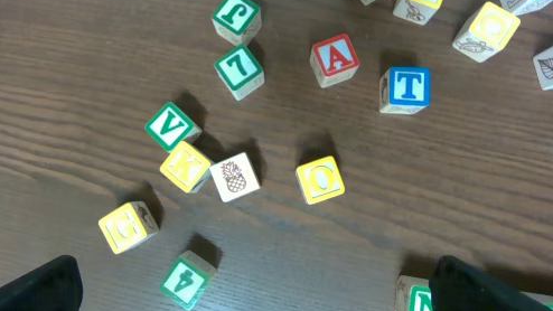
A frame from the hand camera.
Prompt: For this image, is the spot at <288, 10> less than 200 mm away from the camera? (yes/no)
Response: No

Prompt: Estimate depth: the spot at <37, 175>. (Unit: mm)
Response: Approximately 310 mm

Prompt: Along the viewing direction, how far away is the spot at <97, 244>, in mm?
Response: Approximately 303 mm

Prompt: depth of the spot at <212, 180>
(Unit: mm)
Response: Approximately 307 mm

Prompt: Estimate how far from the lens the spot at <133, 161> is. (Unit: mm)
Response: Approximately 310 mm

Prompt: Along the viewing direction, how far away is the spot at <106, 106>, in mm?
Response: Approximately 316 mm

